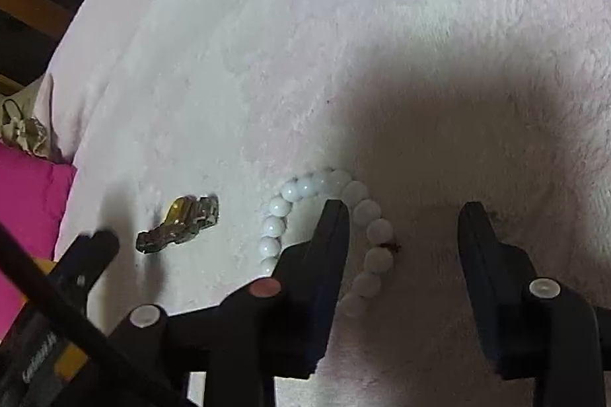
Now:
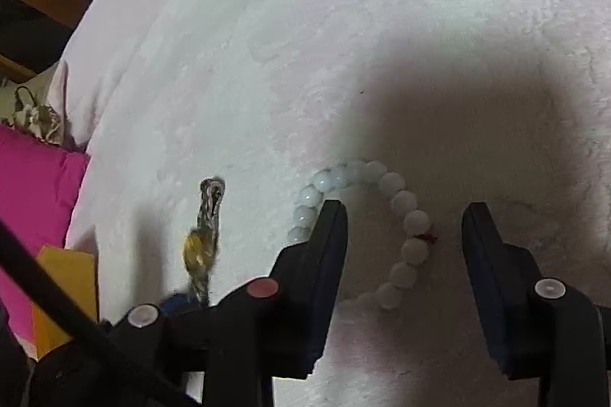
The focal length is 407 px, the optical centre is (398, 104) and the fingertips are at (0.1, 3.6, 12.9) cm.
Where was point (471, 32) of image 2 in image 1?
[435, 38]
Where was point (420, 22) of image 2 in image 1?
[386, 29]
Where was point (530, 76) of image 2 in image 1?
[494, 82]
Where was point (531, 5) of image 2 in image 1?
[496, 9]
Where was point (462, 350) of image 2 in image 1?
[428, 358]
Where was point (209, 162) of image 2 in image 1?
[186, 172]
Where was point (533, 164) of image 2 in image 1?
[496, 170]
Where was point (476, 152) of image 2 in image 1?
[439, 160]
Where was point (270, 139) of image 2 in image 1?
[242, 149]
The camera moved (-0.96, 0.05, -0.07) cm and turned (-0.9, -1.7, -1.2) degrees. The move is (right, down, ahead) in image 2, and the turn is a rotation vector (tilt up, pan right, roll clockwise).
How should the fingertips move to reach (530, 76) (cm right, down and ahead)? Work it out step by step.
Match in image 1: (494, 82)
Lens distortion: too large to triangulate
Depth ~ 14.2 cm
Right of the camera ~ 4.8 cm
Down from the camera ~ -1.0 cm
From the fingertips = (right, down, depth) - fingertips = (4.8, -1.0, 14.2) - (0.1, 3.6, 12.9) = (4.7, -4.6, 1.3) cm
Would closing now pinch that exact spot? no
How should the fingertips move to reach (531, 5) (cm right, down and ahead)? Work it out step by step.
Match in image 1: (496, 9)
Lens distortion: too large to triangulate
Depth ~ 15.3 cm
Right of the camera ~ 5.3 cm
Down from the camera ~ -4.0 cm
From the fingertips = (right, down, depth) - fingertips = (5.3, -4.0, 15.3) - (0.1, 3.6, 12.9) = (5.2, -7.6, 2.4) cm
Would closing now pinch that exact spot? no
